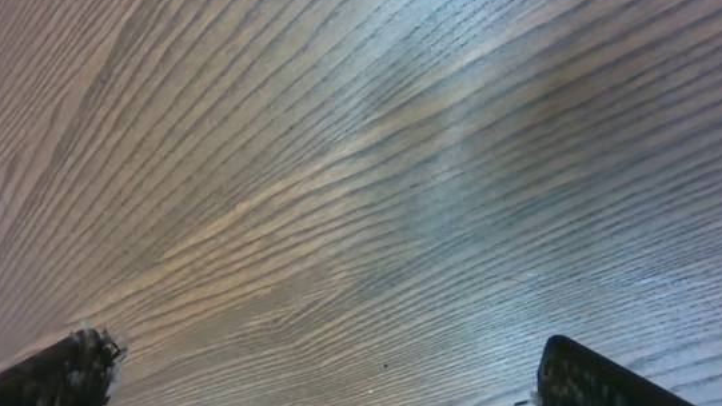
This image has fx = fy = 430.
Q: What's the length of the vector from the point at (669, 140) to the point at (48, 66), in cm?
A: 33.4 centimetres
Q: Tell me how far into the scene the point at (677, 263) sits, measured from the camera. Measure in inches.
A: 7.7 inches
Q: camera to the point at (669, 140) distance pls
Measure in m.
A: 0.179 metres
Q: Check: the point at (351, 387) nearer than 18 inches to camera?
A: yes
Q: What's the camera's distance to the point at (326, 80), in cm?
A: 21.0 centimetres
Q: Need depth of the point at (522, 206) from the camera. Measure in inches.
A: 8.1 inches
